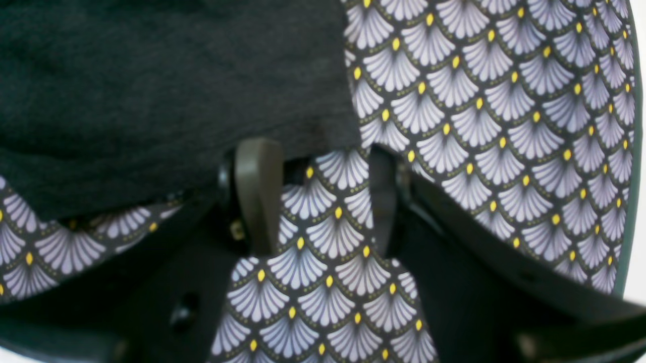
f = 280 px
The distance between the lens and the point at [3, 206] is 13.1 centimeters.
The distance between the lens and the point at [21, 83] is 12.6 centimeters.
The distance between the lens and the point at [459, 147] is 16.7 centimeters.
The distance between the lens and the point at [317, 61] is 14.4 centimeters.
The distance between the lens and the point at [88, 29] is 13.0 centimeters.
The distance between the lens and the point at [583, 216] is 18.3 centimeters.
